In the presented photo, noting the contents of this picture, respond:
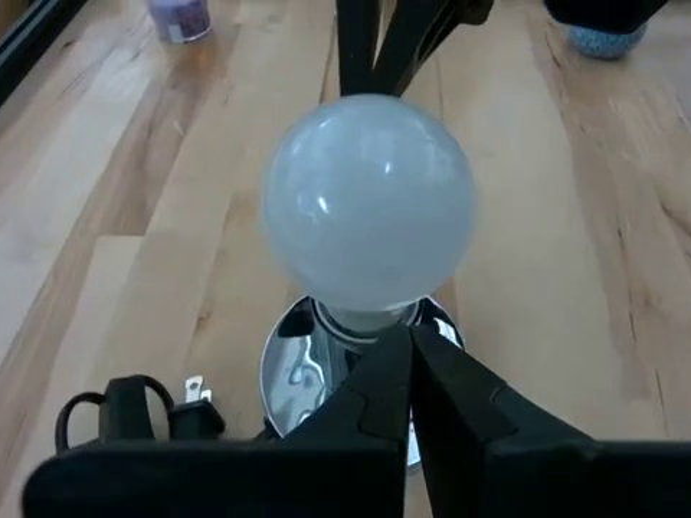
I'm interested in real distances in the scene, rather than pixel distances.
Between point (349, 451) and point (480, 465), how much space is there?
0.033m

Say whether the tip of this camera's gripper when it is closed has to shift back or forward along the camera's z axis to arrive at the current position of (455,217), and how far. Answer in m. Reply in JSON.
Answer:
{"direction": "forward", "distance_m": 0.019}

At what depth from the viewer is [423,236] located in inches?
4.83

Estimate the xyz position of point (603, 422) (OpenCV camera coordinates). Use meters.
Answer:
(0.121, 0.076, 0.210)

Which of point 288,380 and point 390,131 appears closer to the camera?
point 390,131

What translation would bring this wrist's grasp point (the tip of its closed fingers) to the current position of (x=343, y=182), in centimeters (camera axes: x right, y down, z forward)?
(-1.6, -4.0, 1.2)

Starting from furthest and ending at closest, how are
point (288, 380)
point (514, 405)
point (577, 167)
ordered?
1. point (577, 167)
2. point (288, 380)
3. point (514, 405)

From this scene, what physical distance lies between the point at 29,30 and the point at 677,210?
1.660 feet

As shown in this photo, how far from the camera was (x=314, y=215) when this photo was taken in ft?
0.402

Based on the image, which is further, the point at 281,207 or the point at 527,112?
the point at 527,112

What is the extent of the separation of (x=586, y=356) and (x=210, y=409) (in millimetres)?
185

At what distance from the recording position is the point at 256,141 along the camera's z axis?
0.330 metres

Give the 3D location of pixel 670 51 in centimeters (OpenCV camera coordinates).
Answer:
(28.4, -18.2, 39.2)

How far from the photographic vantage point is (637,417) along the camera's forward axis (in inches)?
8.28

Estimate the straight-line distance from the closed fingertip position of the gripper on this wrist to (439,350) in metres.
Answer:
0.021

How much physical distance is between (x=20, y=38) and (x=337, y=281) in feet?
1.345

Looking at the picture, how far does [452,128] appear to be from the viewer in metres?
0.335

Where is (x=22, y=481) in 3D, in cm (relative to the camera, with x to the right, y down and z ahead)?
(-13.9, 9.6, 20.4)

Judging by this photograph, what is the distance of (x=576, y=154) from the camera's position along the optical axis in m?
0.317

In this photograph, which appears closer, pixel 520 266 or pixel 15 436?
pixel 15 436

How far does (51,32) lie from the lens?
16.19 inches

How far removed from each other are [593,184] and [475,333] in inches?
5.65

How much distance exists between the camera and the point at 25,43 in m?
0.385

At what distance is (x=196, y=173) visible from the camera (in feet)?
1.027

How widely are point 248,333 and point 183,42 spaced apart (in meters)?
0.292

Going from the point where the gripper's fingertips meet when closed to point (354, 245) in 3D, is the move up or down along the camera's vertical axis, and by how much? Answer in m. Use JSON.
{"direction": "up", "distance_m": 0.024}

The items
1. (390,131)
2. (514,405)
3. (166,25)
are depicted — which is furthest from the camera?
(166,25)
